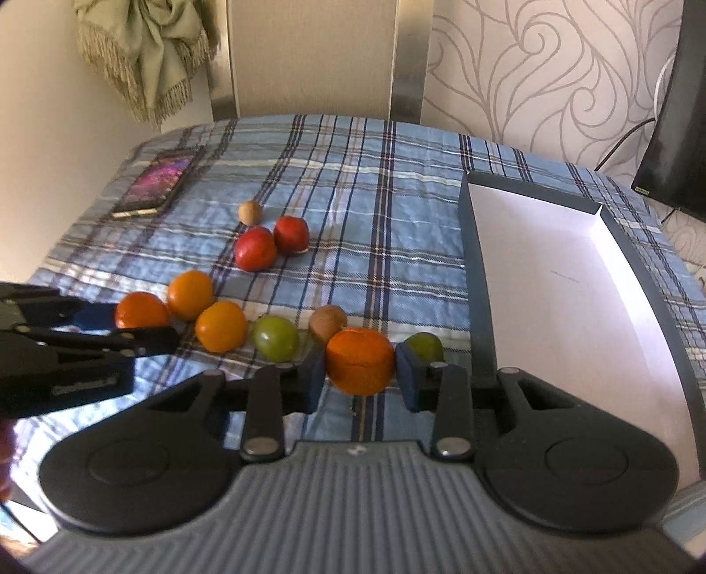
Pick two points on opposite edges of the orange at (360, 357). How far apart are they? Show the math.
True span ≈ 2.8 cm
Edges: (360, 328), (360, 394)
Span in the image = 394 − 328 = 66 px
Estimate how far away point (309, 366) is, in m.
0.102
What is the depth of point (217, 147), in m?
0.411
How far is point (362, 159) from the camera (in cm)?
38.9
